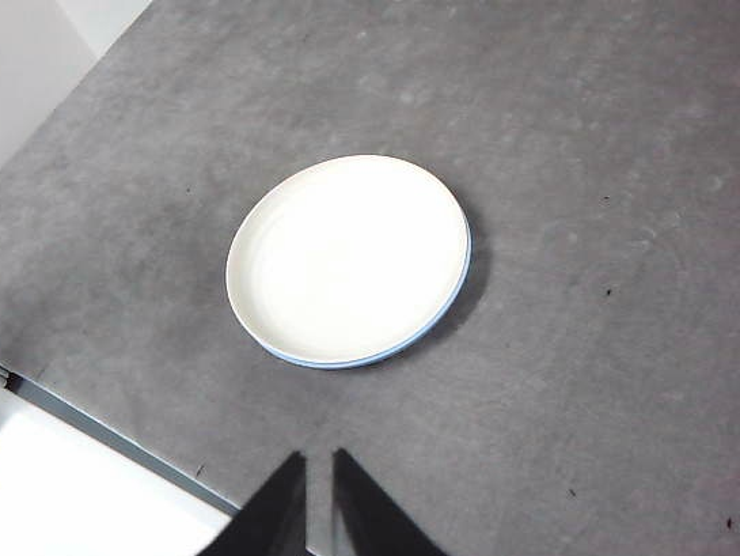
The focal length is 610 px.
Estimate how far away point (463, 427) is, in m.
0.420
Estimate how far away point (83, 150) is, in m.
0.780
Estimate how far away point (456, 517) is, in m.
0.392
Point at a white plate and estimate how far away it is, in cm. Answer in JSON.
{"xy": [349, 258], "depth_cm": 52.1}
